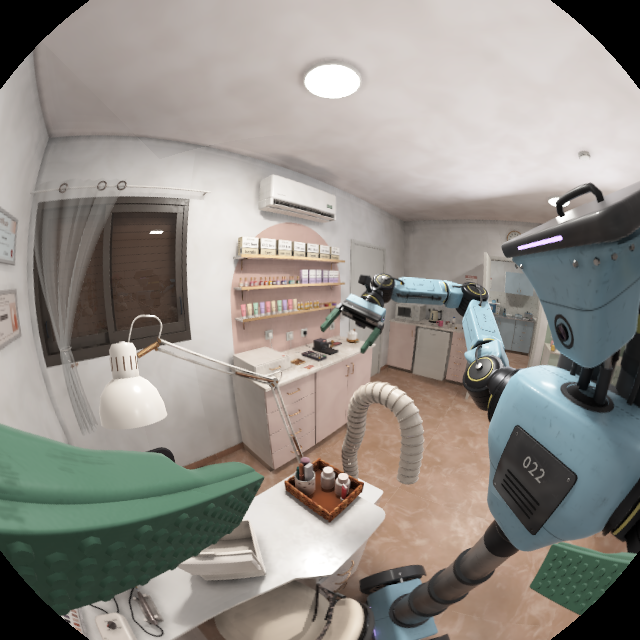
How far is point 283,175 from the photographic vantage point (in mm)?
1977

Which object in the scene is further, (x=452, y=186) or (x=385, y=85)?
(x=452, y=186)

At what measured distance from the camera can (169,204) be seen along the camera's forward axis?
1.31 metres

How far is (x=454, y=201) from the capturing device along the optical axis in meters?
2.53

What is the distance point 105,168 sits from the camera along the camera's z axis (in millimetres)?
869

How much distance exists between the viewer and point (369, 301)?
623mm

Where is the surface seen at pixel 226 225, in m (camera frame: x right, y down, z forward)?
(-0.738, -0.746, 1.675)

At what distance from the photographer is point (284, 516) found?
0.66 meters

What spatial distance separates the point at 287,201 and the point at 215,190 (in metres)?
0.62

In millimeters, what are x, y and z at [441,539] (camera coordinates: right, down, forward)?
(828, 1496, 967)

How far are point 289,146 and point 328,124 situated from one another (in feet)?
1.44

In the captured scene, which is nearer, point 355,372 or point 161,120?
point 161,120

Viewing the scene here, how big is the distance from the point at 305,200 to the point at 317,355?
4.647 feet

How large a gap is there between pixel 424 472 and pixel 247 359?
1830 millimetres

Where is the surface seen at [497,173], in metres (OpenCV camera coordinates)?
(1.657, -1.367, 1.477)

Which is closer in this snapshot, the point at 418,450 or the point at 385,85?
the point at 418,450

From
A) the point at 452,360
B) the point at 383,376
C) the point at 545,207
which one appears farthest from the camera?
the point at 383,376

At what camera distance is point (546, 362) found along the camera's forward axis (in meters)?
2.32

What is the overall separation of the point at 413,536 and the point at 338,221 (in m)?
3.13

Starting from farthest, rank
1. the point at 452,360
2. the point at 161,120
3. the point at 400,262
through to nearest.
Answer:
the point at 400,262 > the point at 452,360 > the point at 161,120

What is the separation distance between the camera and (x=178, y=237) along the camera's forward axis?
1420 millimetres

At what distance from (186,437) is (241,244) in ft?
5.42

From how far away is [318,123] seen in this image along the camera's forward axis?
122.6cm
